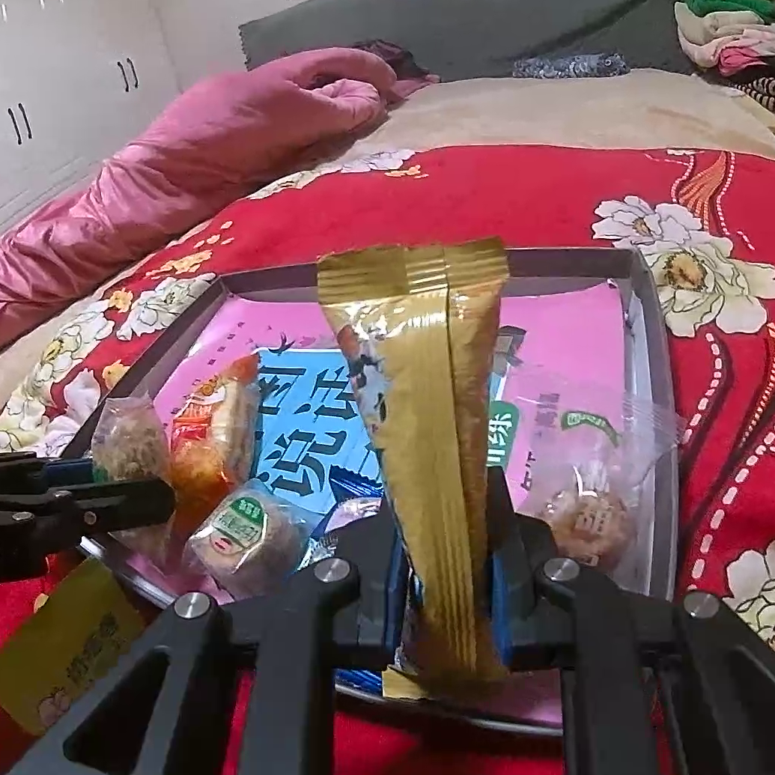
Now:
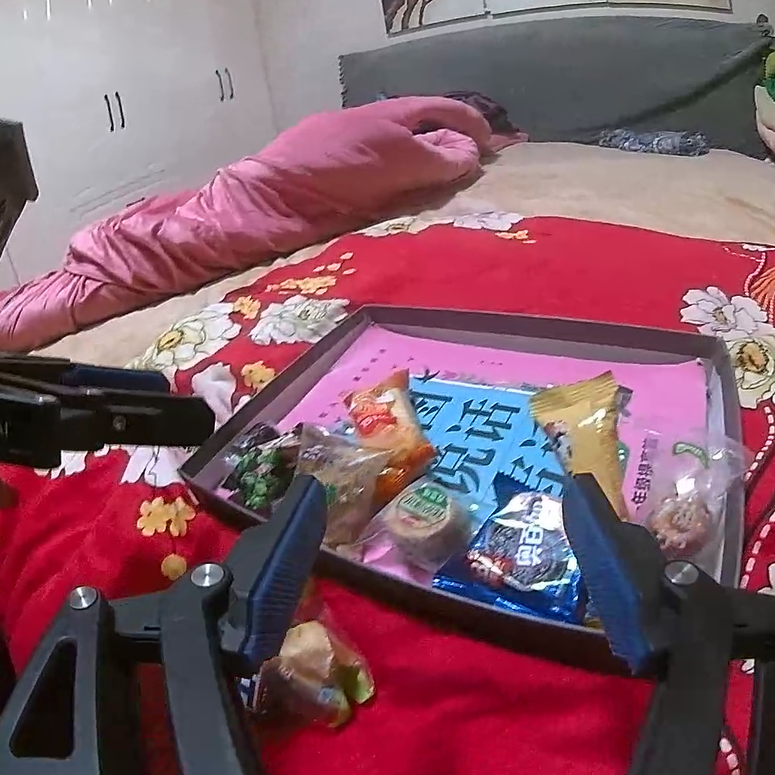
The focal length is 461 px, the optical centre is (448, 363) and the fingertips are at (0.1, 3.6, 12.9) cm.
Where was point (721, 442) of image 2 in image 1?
[647, 389]
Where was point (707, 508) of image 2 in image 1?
[623, 502]
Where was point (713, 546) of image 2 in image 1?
[637, 557]
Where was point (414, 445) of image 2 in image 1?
[234, 443]
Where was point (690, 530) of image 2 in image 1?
[603, 538]
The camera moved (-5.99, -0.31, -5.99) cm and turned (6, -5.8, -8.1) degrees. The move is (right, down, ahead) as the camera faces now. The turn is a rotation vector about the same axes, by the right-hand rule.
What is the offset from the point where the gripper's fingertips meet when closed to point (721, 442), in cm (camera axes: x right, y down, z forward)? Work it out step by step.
In image 1: (647, 389)
Lens distortion: too large to triangulate
Depth by eye ≈ 18.9 cm
Right of the camera ≈ 13.0 cm
Down from the camera ≈ 3.8 cm
Offset = (right, down, depth) - fingertips = (13.0, 3.8, 18.9) - (0.1, 3.6, 12.9) = (12.9, 0.2, 6.0) cm
Between the fingers? no
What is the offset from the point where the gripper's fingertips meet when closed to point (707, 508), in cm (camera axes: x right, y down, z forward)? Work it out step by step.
In image 1: (623, 502)
Lens distortion: too large to triangulate
Depth by eye ≈ 16.7 cm
Right of the camera ≈ 11.1 cm
Down from the camera ≈ 6.2 cm
Offset = (right, down, depth) - fingertips = (11.1, 6.2, 16.7) - (0.1, 3.6, 12.9) = (11.0, 2.6, 3.8) cm
Between the fingers? no
